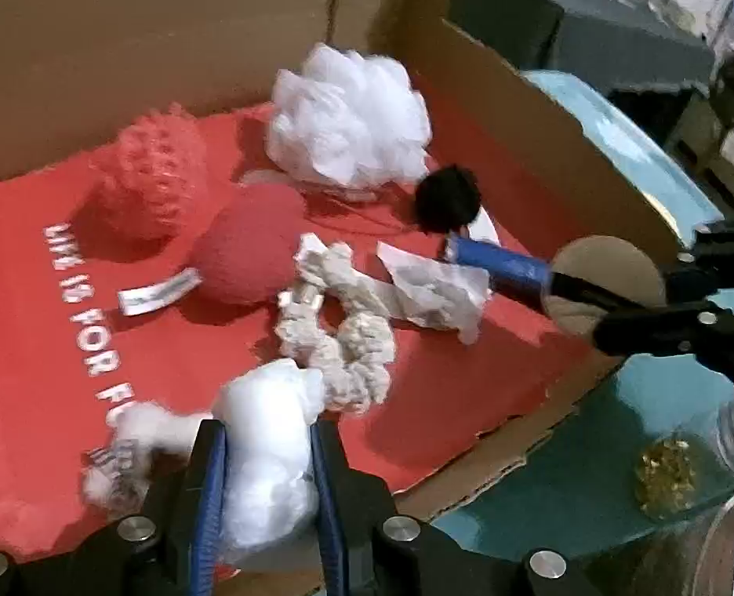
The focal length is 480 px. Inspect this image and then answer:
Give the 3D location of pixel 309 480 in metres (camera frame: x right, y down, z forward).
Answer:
(-0.012, 0.040, 0.101)

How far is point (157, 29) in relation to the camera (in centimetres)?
22.1

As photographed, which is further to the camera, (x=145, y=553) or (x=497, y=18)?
(x=497, y=18)

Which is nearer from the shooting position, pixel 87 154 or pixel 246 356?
pixel 246 356

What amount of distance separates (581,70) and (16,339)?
0.970 meters

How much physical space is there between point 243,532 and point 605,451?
0.206m

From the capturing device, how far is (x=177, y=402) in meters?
0.180

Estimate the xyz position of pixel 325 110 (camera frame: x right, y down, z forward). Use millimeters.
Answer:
(-19, -96, 235)

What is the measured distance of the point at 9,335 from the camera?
0.166m

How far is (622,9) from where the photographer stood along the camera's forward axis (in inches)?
35.56

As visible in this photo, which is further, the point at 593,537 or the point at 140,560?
the point at 593,537

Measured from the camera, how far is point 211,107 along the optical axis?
288 mm

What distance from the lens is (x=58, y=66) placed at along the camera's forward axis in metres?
0.198

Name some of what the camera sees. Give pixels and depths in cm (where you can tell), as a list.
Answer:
- puff (602, 258): 18.3 cm
- red spiky ball (150, 177): 17.9 cm
- small jar (670, 470)
- white cotton wad (270, 463): 9.9 cm
- cardboard box (144, 47): 22.5 cm

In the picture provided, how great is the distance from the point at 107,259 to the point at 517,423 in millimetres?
204

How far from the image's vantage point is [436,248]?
0.269 meters

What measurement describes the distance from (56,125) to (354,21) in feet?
0.679

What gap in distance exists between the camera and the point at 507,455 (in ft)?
0.544
